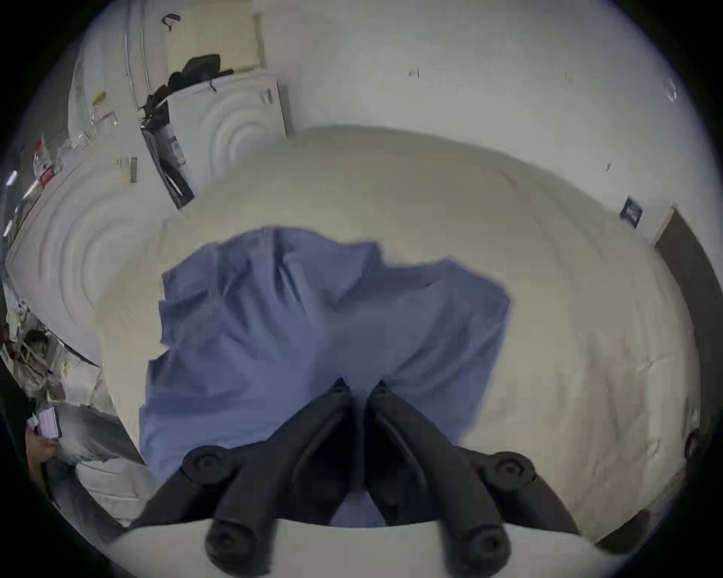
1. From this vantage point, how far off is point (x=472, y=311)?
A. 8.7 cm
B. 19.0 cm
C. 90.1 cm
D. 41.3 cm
B
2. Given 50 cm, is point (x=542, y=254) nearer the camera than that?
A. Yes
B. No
A
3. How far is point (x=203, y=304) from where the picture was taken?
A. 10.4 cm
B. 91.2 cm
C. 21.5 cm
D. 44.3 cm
C
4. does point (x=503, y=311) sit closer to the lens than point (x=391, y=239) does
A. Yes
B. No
A
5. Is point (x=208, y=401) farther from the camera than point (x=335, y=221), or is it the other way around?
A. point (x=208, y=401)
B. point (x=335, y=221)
B
